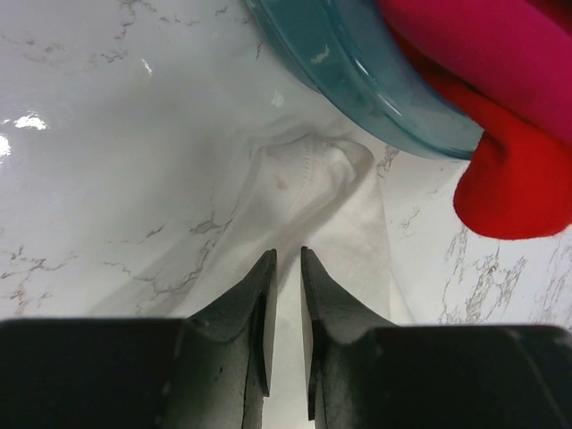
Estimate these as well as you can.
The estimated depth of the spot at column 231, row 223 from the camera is 16.2 cm.
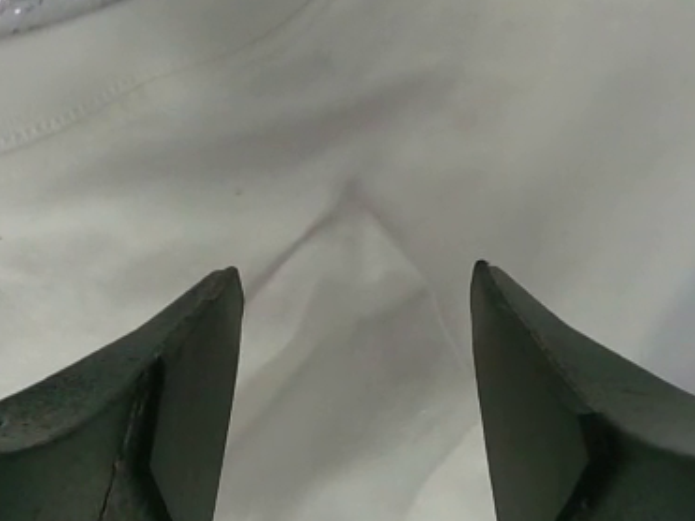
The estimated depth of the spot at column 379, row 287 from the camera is 20.8 cm.
